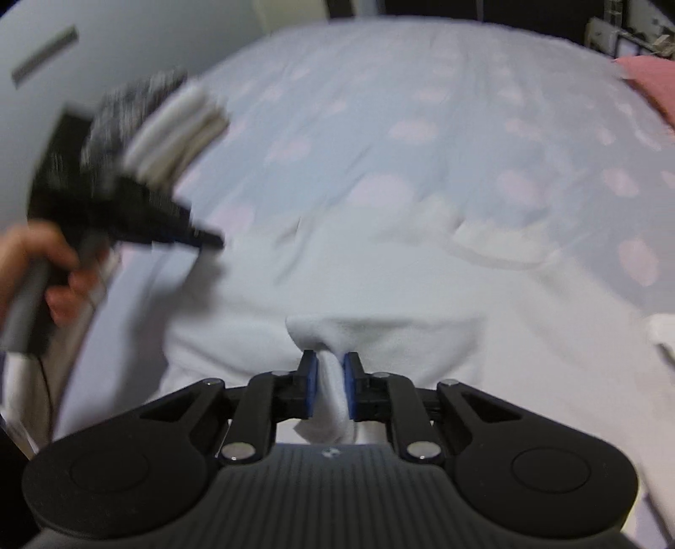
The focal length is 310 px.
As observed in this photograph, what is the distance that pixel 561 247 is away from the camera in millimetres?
297

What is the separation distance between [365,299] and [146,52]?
2133 millimetres

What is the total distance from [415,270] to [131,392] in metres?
0.340

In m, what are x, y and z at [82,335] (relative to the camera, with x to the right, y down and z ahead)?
(-0.364, 0.072, 0.348)

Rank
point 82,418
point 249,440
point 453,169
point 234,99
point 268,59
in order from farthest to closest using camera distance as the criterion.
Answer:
point 268,59, point 234,99, point 453,169, point 82,418, point 249,440

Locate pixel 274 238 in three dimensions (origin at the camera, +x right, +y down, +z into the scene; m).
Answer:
(-0.071, -0.056, 0.374)

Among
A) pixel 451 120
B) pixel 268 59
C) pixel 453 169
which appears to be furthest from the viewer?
pixel 268 59

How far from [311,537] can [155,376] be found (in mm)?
329

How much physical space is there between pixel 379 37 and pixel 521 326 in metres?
1.312

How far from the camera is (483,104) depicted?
0.519 m

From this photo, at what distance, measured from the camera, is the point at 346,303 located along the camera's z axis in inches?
11.95

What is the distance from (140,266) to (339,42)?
3.933 feet

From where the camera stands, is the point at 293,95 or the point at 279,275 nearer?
the point at 279,275

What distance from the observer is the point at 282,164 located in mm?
483

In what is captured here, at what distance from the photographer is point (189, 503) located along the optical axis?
4.0 cm

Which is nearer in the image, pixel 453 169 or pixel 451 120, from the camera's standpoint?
pixel 453 169

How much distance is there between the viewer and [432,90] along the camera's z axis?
58.4cm

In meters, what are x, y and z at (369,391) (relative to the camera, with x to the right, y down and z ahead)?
(0.012, 0.035, 0.099)

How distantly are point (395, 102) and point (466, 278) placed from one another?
0.452m

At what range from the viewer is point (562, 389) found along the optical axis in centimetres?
21.4

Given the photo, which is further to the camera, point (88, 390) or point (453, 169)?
point (453, 169)

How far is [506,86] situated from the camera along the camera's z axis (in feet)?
1.884

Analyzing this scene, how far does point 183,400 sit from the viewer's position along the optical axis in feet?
0.255
